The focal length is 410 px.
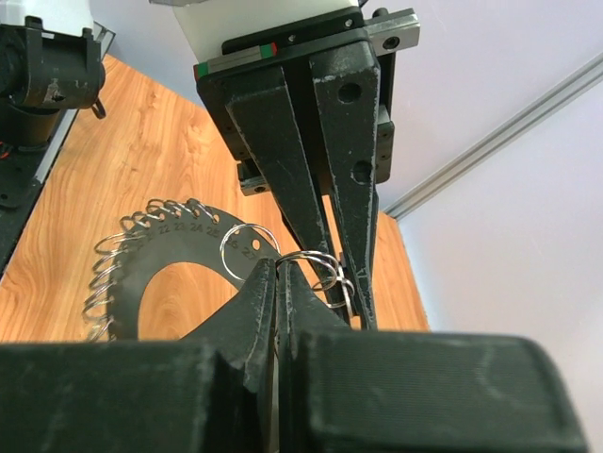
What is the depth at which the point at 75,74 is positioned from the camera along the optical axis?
353mm

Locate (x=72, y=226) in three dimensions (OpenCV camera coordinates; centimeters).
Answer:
(-24.7, -0.1, 41.8)

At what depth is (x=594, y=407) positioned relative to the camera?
60.1 cm

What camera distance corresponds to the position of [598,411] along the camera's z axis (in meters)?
0.597

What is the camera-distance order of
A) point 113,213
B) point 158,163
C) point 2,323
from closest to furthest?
point 2,323
point 113,213
point 158,163

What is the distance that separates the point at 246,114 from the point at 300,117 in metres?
0.021

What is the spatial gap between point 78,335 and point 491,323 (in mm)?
681

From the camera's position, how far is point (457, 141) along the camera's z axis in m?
0.887

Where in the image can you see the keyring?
(156, 209)

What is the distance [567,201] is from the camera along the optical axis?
73.8cm

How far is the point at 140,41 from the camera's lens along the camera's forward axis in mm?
659

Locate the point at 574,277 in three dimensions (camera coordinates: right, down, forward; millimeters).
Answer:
(445, 84, 685)

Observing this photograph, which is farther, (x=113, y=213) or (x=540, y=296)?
(x=540, y=296)

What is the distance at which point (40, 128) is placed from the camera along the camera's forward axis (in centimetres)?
39.8

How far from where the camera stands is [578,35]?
28.84 inches

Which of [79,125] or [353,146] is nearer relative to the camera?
[353,146]

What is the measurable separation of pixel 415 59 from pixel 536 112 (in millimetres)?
287

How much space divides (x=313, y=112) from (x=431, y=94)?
725 millimetres
